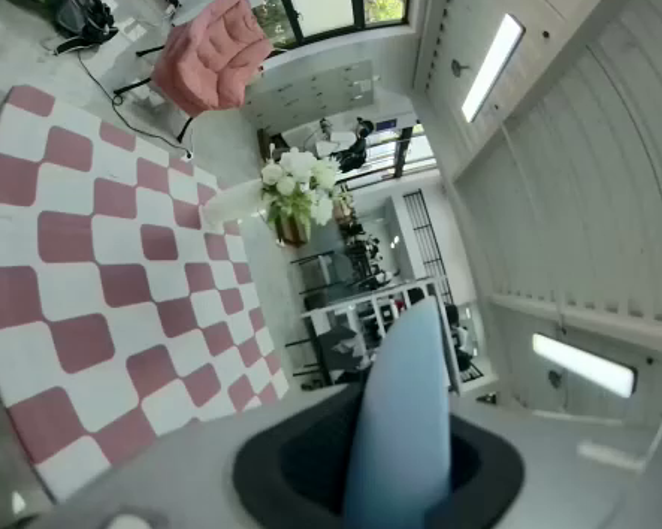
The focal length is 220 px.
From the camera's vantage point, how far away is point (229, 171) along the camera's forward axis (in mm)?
2115

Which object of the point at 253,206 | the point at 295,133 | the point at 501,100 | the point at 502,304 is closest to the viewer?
the point at 253,206

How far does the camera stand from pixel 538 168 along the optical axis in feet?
4.91

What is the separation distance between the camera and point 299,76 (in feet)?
7.74

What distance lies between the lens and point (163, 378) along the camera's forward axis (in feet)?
1.00

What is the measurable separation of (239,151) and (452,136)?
300.0 centimetres

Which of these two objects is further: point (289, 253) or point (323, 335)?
point (289, 253)

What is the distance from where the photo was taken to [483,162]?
2.34m

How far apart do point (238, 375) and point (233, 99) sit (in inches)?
64.77

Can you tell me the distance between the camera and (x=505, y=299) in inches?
98.38

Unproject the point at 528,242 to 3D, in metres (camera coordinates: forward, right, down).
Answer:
(1.959, 2.184, -0.270)

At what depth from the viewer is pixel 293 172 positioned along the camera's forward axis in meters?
0.44

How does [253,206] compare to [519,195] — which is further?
[519,195]

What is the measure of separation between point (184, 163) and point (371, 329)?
9.050 feet

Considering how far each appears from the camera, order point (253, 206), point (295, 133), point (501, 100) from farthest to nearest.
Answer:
point (295, 133), point (501, 100), point (253, 206)

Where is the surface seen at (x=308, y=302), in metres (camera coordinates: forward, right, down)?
(3.090, -0.313, 0.522)

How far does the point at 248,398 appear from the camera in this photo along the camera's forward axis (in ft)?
1.56

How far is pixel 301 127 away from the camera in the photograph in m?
3.15

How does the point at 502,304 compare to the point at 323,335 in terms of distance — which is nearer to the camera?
the point at 323,335

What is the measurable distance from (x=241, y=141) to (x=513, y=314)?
4.22 m

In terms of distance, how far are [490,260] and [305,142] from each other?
3.23 m

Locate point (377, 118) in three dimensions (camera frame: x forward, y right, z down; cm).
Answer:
(380.2, 80.1, -276.9)

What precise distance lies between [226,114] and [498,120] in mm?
2851
